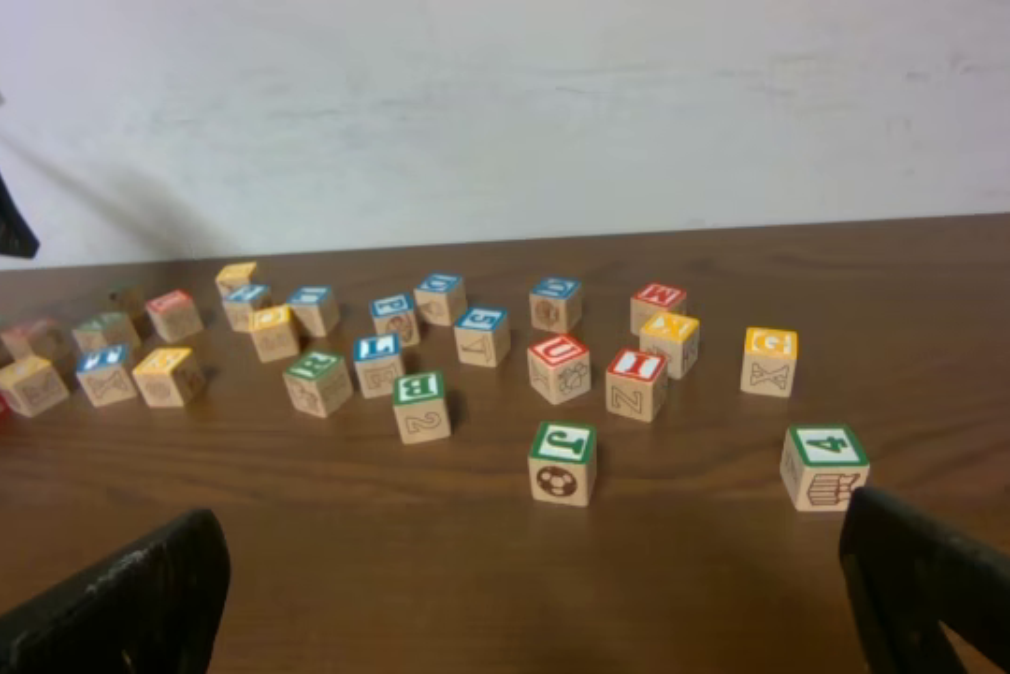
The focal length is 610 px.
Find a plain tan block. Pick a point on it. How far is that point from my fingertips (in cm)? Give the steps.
Where the fingertips would meet: pixel (518, 557), depth ≈ 9.5 cm
Plain tan block: pixel (28, 380), depth ≈ 42.4 cm
Ahead = object depth - fingertip depth = 42.4 - 9.5 = 32.9 cm
Right of the fingertips ≈ -34.6 cm
Down from the fingertips ≈ -0.2 cm
Straight-line distance = sqrt(ahead^2 + right^2 + down^2) = sqrt(32.9^2 + (-34.6)^2 + (-0.2)^2) = 47.7 cm
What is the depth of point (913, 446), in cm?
32.8
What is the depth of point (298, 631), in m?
0.27
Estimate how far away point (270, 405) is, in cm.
41.9
